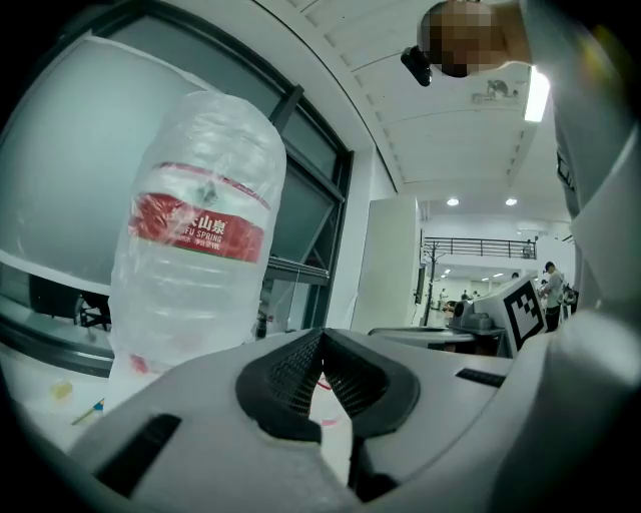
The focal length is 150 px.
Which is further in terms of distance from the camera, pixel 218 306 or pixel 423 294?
pixel 423 294

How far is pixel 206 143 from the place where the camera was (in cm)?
13.6

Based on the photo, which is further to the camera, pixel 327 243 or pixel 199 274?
pixel 327 243

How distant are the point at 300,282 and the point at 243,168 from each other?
0.991m

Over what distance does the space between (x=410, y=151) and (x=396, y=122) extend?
1.659 ft

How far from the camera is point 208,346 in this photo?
0.556ft

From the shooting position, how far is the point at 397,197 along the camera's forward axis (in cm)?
118.1

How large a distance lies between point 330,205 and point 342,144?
785 mm

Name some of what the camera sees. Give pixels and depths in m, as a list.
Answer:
- bottle (195,250): 0.145 m

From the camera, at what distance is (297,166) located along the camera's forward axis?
1.038 metres

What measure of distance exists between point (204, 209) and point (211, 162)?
6.0cm

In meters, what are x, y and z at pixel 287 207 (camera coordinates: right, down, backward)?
(-0.269, -0.381, -1.184)

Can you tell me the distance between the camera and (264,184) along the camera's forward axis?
219mm

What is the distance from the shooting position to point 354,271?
1.283 meters

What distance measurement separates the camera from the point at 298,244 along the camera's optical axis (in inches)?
55.37

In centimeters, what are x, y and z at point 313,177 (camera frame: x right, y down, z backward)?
(-5.8, -62.9, -115.7)

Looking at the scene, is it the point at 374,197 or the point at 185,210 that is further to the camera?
the point at 374,197

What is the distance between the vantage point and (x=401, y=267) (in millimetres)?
1050
